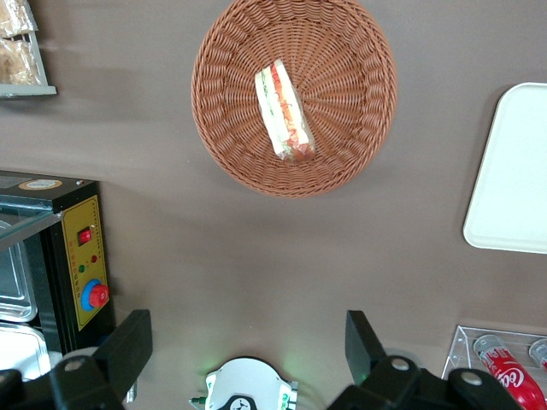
Determine whether point (424, 277) or point (180, 395) is closer to the camera.
(A) point (180, 395)
(B) point (424, 277)
Answer: (B) point (424, 277)
Distance of point (479, 229) from the lens?
(A) 25.7 centimeters
(B) 56.3 centimeters
Answer: (B) 56.3 centimeters
How far away does point (371, 351) sit from the point where this was shot?
(A) 21.9 centimeters
(B) 11.3 centimeters
Answer: (B) 11.3 centimeters
distance camera point (523, 378)
(A) 54.7 centimeters
(B) 18.4 centimeters
(C) 31.7 centimeters
(D) 10.6 centimeters
Answer: (A) 54.7 centimeters
In three-dimensional space, how far apart are point (473, 117) and point (424, 277)?
(A) 40.7 centimeters
(B) 82.9 centimeters
(C) 28.5 centimeters
(D) 58.1 centimeters
Answer: (C) 28.5 centimeters
Point (180, 395) to point (234, 58), how far?
(A) 34.4 centimeters
(B) 16.1 centimeters
(C) 156.9 centimeters
(D) 73.4 centimeters
Answer: (D) 73.4 centimeters
